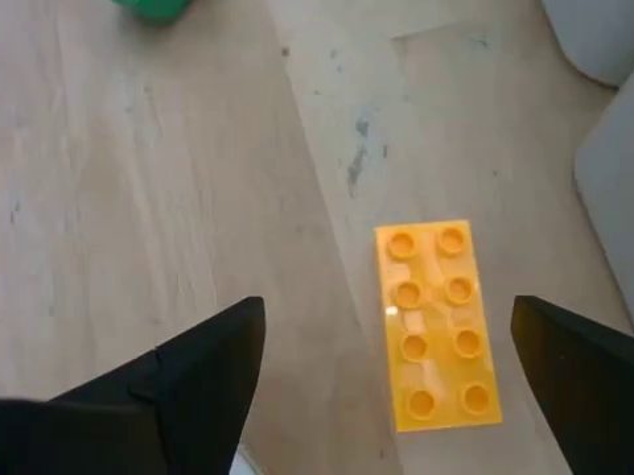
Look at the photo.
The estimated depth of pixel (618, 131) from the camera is 12.6 cm.
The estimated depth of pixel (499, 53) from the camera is 17.8 cm.
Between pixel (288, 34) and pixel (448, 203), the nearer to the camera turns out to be pixel (448, 203).
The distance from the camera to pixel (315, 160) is 16.9 cm.
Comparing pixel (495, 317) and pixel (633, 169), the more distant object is pixel (495, 317).
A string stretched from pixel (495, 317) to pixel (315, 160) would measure 9.0 cm.
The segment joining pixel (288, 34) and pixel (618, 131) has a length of 13.5 cm.
